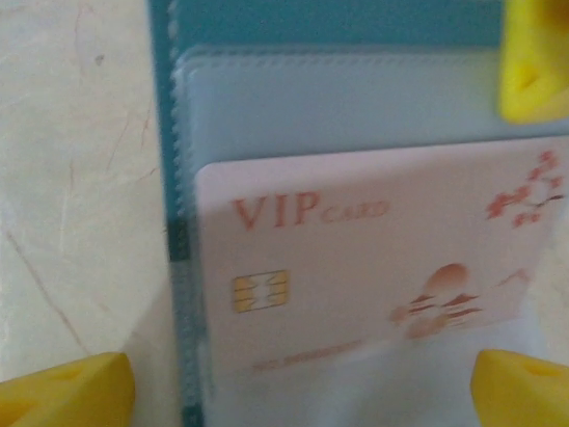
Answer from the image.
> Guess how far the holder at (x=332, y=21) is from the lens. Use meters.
around 0.058 meters
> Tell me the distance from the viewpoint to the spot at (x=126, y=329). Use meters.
around 0.104 meters
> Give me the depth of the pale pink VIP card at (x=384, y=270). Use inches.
around 3.7 inches
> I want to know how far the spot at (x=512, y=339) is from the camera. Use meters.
around 0.131 meters
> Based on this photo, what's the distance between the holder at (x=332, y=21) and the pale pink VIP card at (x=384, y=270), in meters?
around 0.056 meters
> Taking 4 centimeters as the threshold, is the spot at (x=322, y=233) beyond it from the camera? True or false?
true
